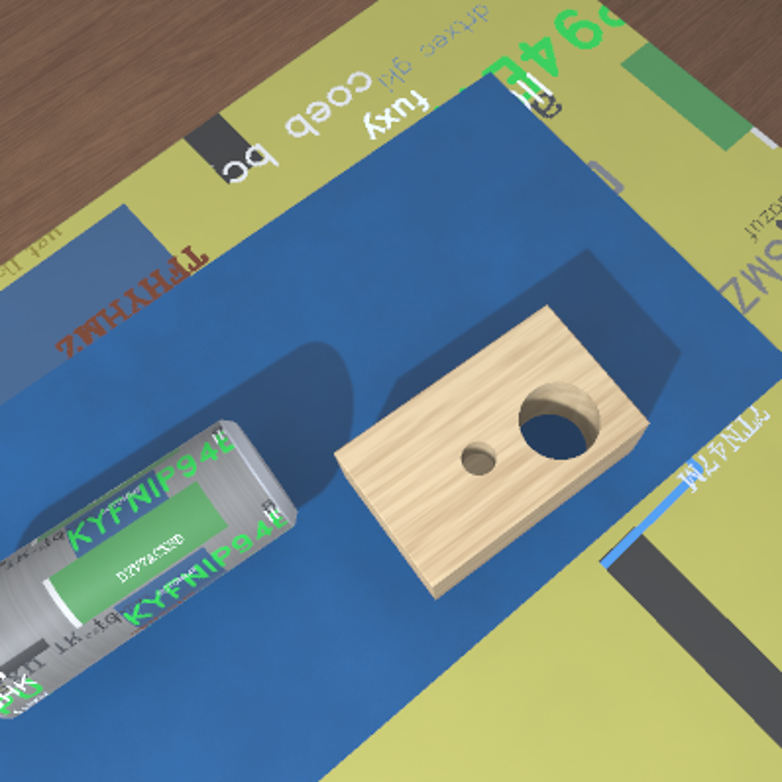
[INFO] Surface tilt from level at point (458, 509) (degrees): 0
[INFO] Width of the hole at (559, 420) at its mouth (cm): 3.3
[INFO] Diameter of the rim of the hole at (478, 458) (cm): 1.4
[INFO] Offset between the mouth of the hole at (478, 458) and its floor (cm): 1.7
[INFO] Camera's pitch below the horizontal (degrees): 69
